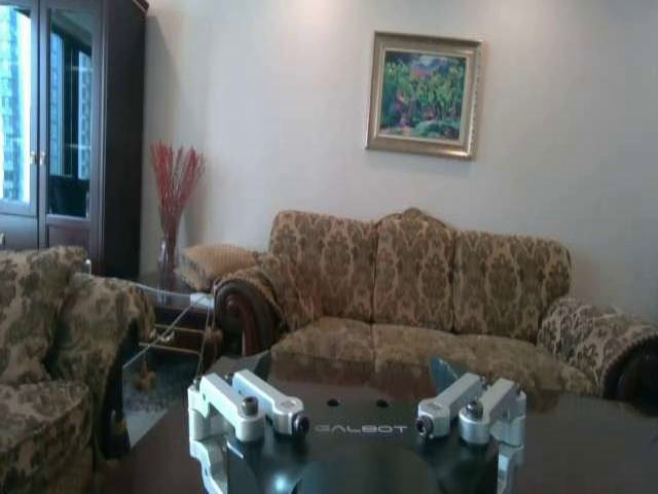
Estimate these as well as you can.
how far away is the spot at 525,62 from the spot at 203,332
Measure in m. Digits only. 2.62
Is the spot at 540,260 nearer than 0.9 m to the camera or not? No
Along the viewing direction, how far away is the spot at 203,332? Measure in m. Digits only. 1.85
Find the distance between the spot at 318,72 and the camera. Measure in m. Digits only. 2.57
